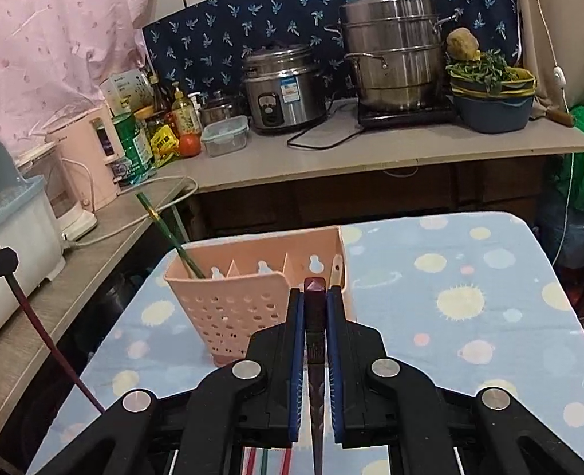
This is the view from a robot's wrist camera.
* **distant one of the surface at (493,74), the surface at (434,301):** surface at (493,74)
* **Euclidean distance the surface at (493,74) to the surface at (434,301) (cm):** 57.8
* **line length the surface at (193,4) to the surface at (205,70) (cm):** 30.8
